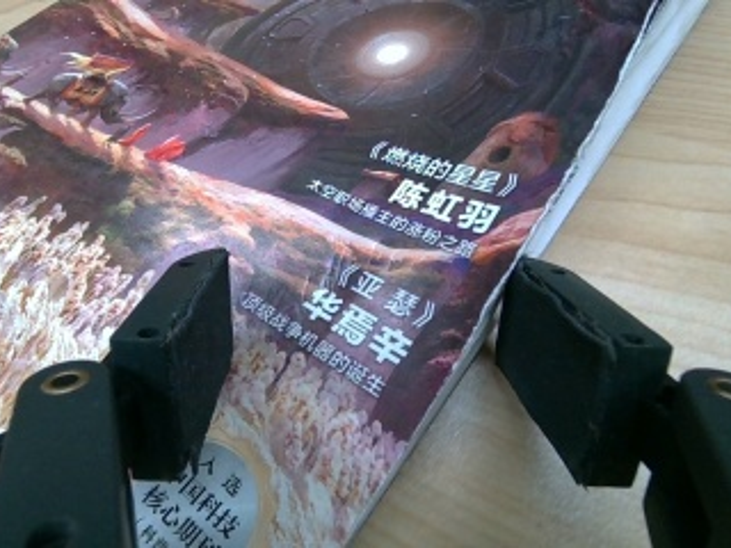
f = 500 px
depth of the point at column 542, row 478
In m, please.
0.099m

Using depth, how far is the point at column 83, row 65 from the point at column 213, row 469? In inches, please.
5.8in

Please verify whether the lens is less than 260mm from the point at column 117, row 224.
yes

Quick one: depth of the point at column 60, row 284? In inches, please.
4.0in

